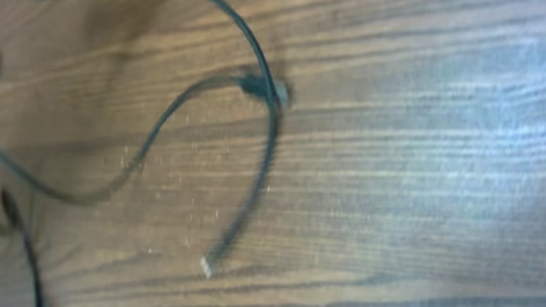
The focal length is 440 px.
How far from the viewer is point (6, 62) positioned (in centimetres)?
42.1

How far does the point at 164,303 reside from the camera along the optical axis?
1.006ft

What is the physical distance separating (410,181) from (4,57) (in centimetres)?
40.7

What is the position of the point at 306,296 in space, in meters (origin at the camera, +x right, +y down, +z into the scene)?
(0.019, 0.083, 0.254)

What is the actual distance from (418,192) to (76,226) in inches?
10.92

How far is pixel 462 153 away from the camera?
22.0cm

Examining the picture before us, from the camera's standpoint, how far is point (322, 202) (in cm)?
25.2

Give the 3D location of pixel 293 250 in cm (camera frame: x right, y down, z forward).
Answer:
(1.2, 5.8, 25.9)

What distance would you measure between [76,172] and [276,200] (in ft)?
0.64

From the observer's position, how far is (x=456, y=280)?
0.22 metres

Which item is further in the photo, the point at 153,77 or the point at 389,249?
the point at 153,77

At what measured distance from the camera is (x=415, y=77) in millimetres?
232

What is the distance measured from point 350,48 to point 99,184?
0.22 m

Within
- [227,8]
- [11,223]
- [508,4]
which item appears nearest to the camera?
[508,4]

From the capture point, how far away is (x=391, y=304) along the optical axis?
231 mm

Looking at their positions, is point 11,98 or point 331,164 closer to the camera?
point 331,164

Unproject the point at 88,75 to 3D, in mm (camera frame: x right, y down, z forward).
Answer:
(-154, -66, 357)

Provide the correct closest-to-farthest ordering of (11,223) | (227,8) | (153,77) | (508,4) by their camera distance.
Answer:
(508,4) < (227,8) < (153,77) < (11,223)

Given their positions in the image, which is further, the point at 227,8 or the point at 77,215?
the point at 77,215

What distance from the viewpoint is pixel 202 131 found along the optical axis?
29.7cm

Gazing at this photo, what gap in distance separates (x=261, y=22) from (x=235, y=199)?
11.2cm

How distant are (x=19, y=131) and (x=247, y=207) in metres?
0.27

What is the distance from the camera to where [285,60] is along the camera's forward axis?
26.8cm
